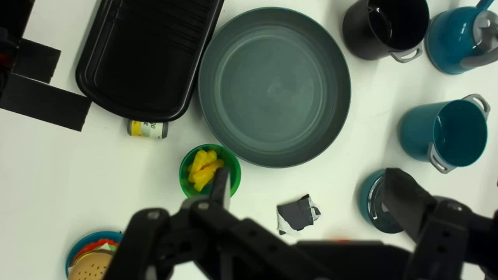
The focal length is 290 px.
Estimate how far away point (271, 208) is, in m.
0.484
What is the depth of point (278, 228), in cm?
48.8
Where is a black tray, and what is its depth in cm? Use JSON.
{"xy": [136, 62], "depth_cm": 42.1}
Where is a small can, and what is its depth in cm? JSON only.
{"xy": [148, 128], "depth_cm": 40.6}
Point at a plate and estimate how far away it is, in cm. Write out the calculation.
Position in the image: (272, 89)
Endpoints: (198, 87), (350, 87)
Apparent size = 350 - 198 = 152 px
Physical size ≈ 25.1 cm
Distance from the camera = focal length * physical size / apparent size = 290 * 25.1 / 152 = 47.9 cm
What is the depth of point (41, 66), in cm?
39.3
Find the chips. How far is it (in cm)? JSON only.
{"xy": [200, 167], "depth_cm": 39.0}
